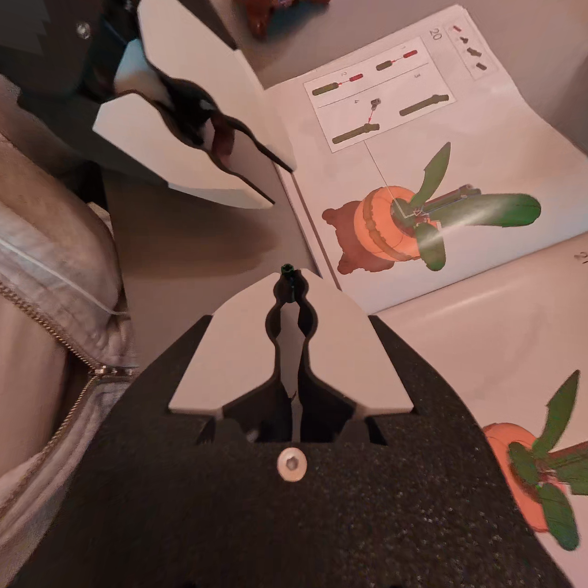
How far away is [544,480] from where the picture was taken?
140 millimetres

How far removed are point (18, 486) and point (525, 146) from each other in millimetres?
357

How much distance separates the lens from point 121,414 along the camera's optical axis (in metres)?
0.062

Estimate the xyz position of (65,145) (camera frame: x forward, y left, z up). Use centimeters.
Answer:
(20.6, 19.2, 12.4)

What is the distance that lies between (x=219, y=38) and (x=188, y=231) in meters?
0.117

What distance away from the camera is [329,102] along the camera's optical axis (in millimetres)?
193

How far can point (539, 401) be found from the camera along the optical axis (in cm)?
14.6

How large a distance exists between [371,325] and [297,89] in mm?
208

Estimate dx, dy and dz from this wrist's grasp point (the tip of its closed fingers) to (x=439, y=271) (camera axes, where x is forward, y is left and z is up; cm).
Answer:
(1.8, -9.6, 0.4)

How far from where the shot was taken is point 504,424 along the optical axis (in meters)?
0.146

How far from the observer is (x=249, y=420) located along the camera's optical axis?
0.229 ft

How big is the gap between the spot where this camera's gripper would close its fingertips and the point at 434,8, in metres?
0.247

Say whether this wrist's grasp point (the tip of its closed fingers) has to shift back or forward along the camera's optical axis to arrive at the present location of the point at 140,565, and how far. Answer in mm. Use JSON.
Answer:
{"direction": "back", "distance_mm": 105}

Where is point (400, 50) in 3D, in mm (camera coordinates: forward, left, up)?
(192, -83, 189)

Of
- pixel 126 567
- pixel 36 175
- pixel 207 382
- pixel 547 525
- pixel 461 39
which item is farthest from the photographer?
pixel 461 39

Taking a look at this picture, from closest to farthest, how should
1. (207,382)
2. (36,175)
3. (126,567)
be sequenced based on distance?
(126,567)
(207,382)
(36,175)

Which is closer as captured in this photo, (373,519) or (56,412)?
(373,519)

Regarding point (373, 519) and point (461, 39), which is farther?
point (461, 39)

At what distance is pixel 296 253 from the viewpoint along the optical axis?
0.180 metres

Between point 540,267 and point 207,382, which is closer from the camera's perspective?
point 207,382

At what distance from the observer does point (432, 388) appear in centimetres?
6.8

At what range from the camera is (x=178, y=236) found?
19.5 centimetres

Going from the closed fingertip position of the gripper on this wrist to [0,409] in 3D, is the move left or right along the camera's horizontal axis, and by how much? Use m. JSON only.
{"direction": "left", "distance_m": 0.147}

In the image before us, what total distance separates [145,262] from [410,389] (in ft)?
0.666

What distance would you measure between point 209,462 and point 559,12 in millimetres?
345

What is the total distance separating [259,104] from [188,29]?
0.040 metres

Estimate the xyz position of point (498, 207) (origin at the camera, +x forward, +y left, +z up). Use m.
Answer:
(0.162, -0.134, 0.057)
